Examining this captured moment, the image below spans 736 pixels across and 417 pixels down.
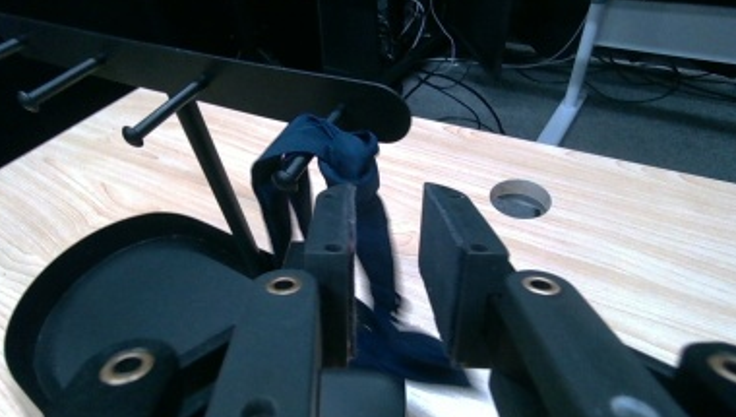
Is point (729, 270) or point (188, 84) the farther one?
point (729, 270)

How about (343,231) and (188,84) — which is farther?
(188,84)

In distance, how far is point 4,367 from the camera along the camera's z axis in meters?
0.29

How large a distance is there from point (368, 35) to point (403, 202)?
1.25m

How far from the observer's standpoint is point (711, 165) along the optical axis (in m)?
1.28

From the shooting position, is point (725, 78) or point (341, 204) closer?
point (341, 204)

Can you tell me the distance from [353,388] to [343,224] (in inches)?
7.87

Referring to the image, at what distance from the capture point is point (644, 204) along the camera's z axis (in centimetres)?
34.4

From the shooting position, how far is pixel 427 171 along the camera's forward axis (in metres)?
0.40

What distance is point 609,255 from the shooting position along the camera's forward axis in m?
0.31

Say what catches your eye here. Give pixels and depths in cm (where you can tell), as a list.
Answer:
- dark blue cloth strip (355, 181)
- black rack (235, 80): 16.6 cm
- table (622, 235): 32.4 cm

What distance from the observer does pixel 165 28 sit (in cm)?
130.1

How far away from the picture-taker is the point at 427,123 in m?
0.46

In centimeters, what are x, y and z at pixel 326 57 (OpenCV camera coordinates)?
(-15.4, -55.6, 153.9)

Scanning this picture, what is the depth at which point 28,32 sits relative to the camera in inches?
8.40

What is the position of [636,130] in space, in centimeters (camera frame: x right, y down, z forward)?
(89.8, -26.0, 143.0)

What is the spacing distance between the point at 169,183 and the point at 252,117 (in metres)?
0.13

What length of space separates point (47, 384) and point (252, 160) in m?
0.26
